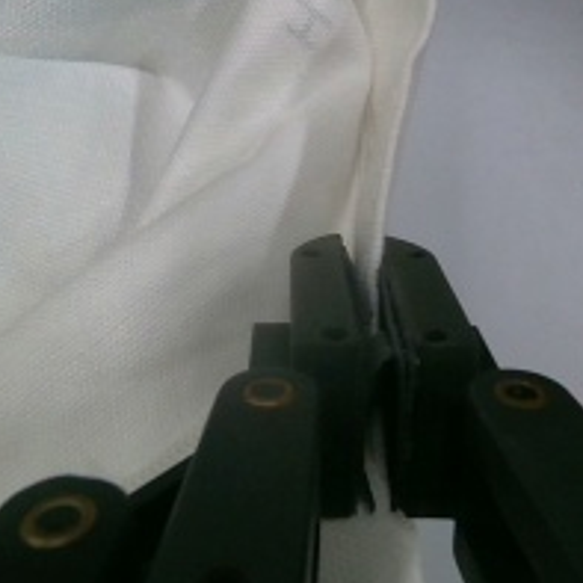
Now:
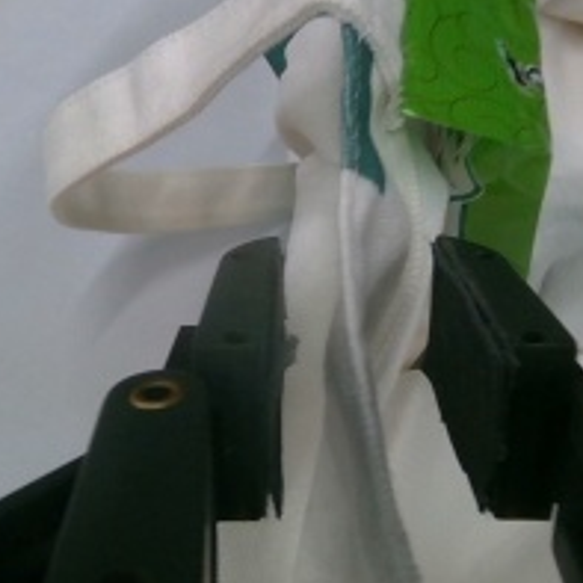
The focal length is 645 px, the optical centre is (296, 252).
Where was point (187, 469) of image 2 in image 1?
on the gripper
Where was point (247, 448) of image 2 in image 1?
on the gripper
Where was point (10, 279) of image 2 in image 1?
out of view
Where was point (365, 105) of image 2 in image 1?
out of view
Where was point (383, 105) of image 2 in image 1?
out of view
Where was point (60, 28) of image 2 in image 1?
out of view
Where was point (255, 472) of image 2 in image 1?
on the gripper
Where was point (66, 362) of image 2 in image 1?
out of view
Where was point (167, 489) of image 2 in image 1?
on the gripper
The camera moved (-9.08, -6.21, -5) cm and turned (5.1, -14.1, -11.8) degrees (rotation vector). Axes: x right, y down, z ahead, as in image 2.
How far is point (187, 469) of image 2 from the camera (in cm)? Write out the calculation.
Match in image 1: it moves with the camera, so can't triangulate
Depth ≈ 6.0 cm
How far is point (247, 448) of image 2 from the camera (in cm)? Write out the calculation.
Match in image 1: it moves with the camera, so can't triangulate
Depth ≈ 7.6 cm
